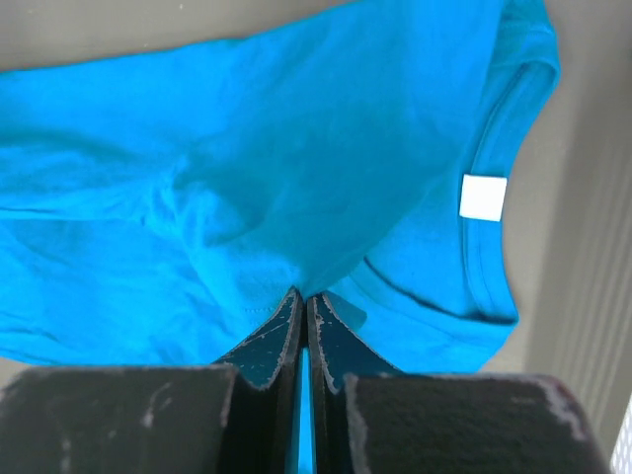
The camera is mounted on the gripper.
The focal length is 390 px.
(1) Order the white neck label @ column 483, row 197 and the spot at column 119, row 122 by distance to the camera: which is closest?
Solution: the white neck label @ column 483, row 197
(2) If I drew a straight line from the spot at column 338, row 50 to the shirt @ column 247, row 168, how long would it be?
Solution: about 4 inches
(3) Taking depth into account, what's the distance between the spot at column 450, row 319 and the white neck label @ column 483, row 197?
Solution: about 3 inches
